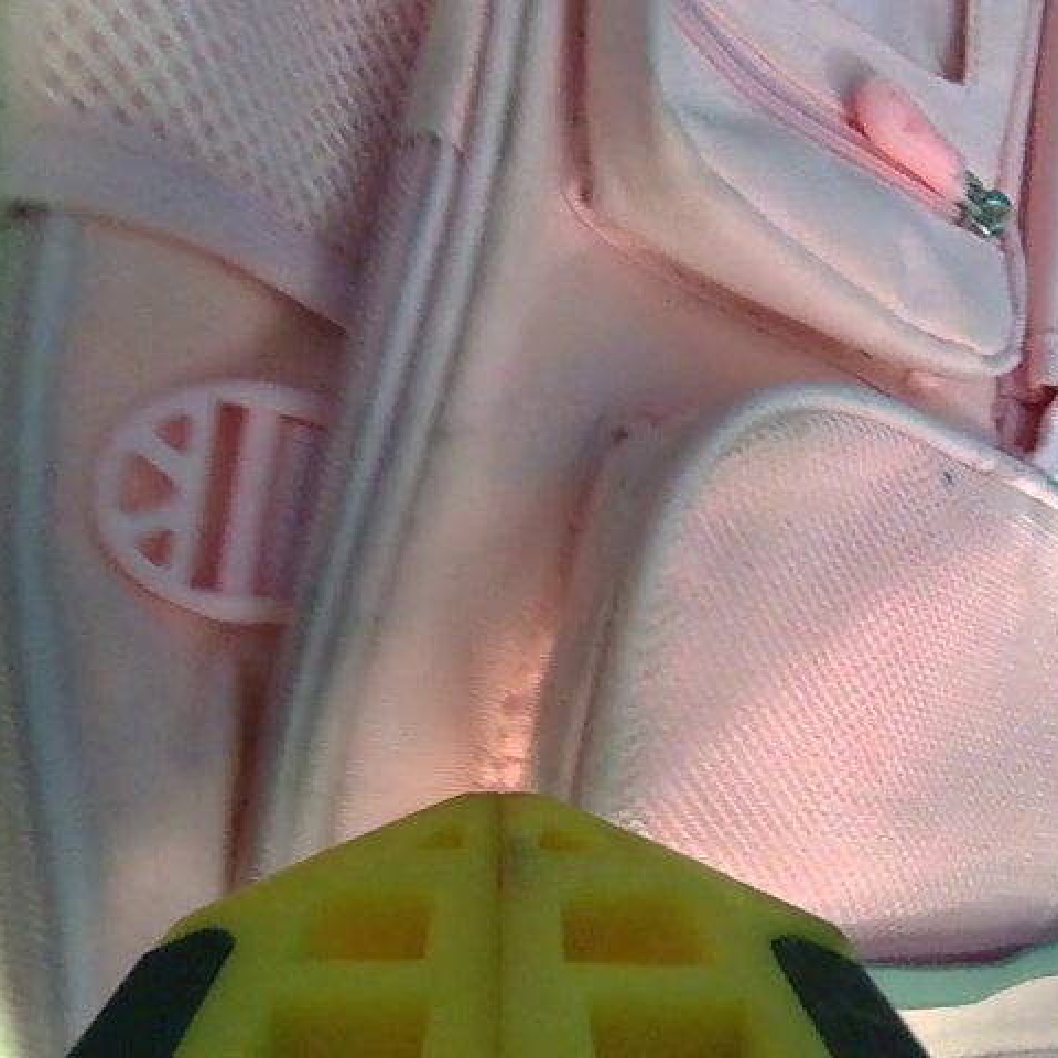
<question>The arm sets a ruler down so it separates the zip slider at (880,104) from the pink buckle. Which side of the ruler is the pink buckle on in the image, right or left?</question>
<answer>left</answer>
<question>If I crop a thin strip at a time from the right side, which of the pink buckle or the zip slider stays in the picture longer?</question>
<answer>the pink buckle</answer>
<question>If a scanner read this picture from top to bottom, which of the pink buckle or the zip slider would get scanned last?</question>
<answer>the pink buckle</answer>
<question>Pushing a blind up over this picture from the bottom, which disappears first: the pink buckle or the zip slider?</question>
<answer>the pink buckle</answer>
